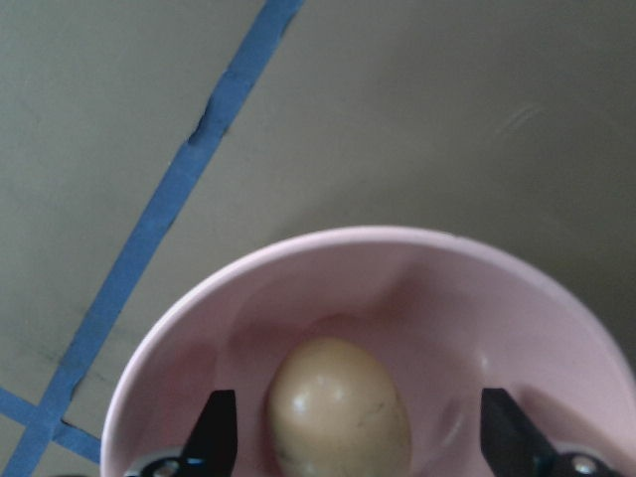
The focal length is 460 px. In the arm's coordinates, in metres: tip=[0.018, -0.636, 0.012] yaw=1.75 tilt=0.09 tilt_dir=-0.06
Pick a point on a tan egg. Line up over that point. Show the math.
Tan egg: at (336, 412)
Going straight down, the gripper lands at: (356, 405)
Error right in the image ≈ -0.008 m
Error up in the image ≈ 0.015 m
Image right, in the arm's axes = (cos(yaw), sin(yaw)) = (cos(1.75), sin(1.75)) = (-0.178, 0.984)
Image up, in the arm's axes = (-sin(yaw), cos(yaw)) = (-0.984, -0.178)
Move = error right · image right + error up · image up = -0.008 · (-0.178, 0.984) + 0.015 · (-0.984, -0.178) = (-0.013, -0.011) m
Target = tip + move = (0.018, -0.636) + (-0.013, -0.011) = (0.005, -0.647) m
Distance to move = √((-0.013)² + (-0.011)²) = 0.017 m
Lined up before the move (within 0.02 m)? 0.017 < 0.02, so yes
